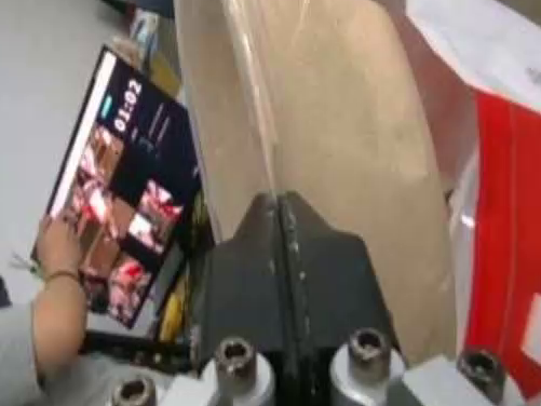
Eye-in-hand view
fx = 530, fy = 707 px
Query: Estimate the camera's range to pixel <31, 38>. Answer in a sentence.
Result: The distance from the camera to pixel <31, 38> is 459.5 centimeters.
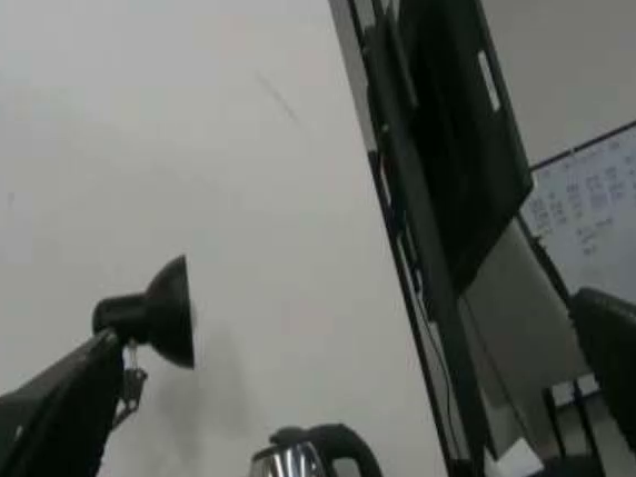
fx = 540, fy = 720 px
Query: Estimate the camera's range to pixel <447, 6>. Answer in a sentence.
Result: The distance from the camera to pixel <447, 6> is 95.7 centimeters.
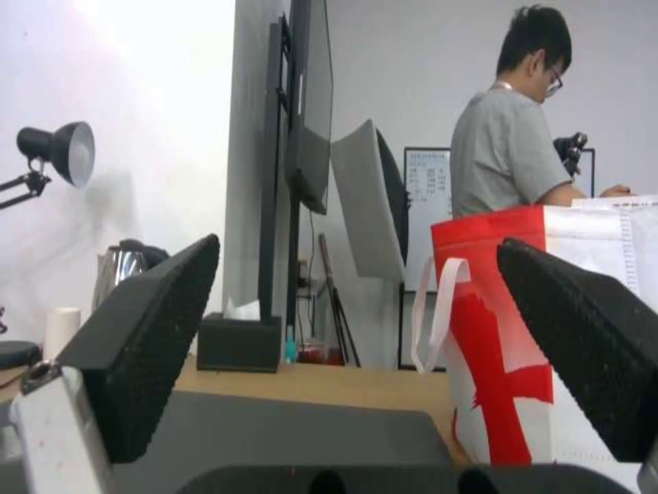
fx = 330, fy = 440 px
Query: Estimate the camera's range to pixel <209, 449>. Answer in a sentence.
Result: The distance from the camera to pixel <209, 449> is 50.7 centimeters.
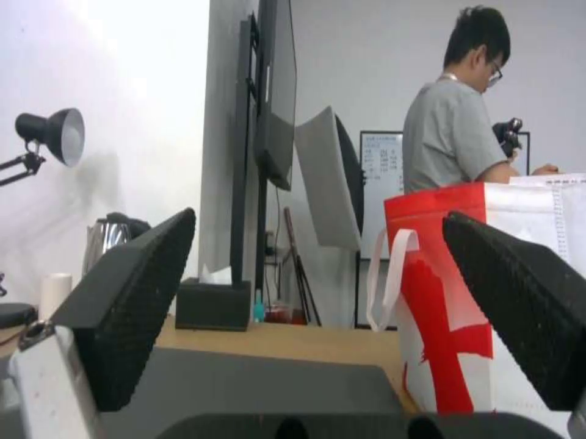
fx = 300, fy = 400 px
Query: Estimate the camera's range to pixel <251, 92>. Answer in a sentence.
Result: The distance from the camera to pixel <251, 92> is 108.7 centimeters.
